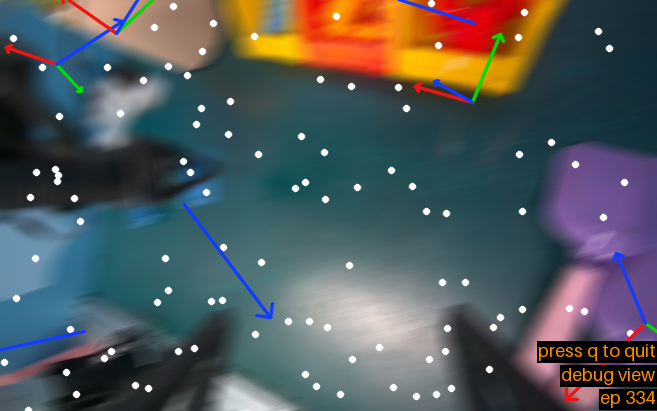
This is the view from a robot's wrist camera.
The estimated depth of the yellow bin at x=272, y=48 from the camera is 32.9 centimeters.
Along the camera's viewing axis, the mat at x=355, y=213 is 30.0 centimeters out.
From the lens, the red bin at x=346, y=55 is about 27.8 centimeters away.
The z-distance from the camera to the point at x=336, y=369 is 29.7 centimeters.
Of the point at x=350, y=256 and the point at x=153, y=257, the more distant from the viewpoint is the point at x=153, y=257.
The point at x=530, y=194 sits 22.6 centimeters from the camera.
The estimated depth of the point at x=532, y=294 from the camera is 22.1 centimeters.
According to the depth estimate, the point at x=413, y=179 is 27.3 centimeters from the camera.
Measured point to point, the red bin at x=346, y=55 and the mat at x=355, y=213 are 18.2 centimeters apart.
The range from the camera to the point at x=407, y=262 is 27.0 centimeters.
